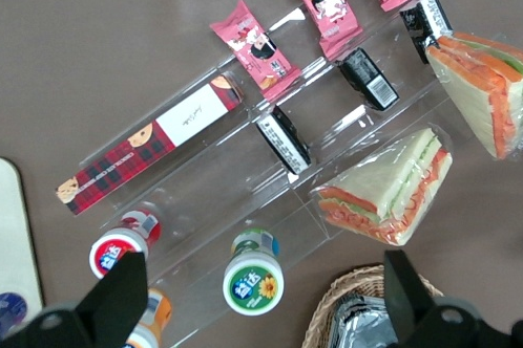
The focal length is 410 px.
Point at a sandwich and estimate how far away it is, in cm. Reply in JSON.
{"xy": [379, 199], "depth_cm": 34.3}
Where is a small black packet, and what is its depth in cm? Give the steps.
Pixel: (358, 68)
Opposite edges: (348, 56), (389, 106)
Size in the image = sqrt((389 - 348)**2 + (106 - 56)**2) = 65 px
True size ~ 7.3 cm
Distance = focal length * true size / size in the image = 410 * 7.3 / 65 = 46.0 cm
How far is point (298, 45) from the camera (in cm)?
57.4
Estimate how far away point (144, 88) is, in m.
0.57
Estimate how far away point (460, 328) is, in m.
0.09
